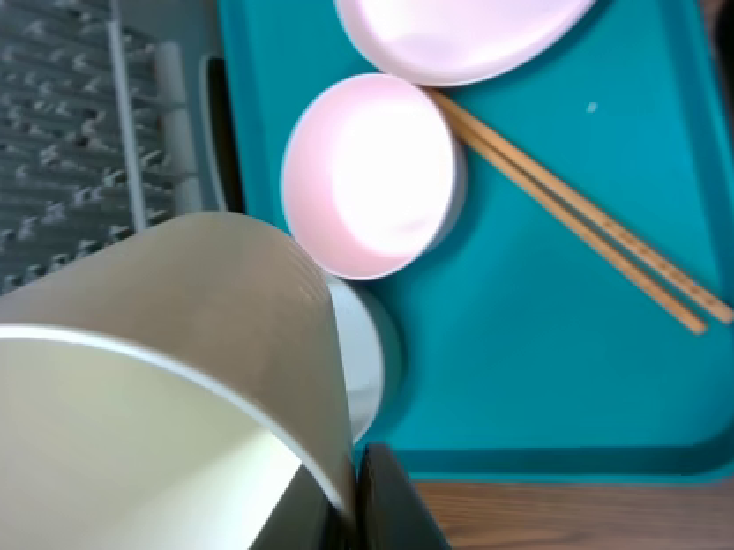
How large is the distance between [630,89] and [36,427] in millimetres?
303

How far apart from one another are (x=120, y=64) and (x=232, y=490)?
0.345m

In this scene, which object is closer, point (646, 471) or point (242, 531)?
point (242, 531)

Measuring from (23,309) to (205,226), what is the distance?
0.057 metres

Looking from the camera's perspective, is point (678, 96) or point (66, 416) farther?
point (678, 96)

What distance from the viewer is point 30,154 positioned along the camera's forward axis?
0.577 metres

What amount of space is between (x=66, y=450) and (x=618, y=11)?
0.318 metres

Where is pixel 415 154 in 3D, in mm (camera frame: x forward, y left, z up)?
(350, -29, 74)

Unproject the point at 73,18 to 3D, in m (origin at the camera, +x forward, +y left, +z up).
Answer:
(0.550, 0.292, 0.255)

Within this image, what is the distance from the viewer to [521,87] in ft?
1.079

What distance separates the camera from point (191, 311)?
80mm

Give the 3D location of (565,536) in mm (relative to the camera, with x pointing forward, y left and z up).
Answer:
(326, -111, -147)

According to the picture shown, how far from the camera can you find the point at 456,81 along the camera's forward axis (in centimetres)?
33.5

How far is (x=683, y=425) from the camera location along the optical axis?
0.290 m

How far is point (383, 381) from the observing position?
0.337 metres

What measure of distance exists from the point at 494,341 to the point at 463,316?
0.95 inches

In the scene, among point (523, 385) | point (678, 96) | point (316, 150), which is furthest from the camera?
point (316, 150)

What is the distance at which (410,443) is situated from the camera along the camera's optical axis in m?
0.376

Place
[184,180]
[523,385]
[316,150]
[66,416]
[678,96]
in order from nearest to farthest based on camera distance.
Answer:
1. [66,416]
2. [678,96]
3. [523,385]
4. [316,150]
5. [184,180]

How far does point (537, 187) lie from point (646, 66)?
0.265 ft

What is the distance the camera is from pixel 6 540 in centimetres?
10.6

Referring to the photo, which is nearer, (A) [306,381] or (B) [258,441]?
(A) [306,381]

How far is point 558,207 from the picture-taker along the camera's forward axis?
1.034 ft
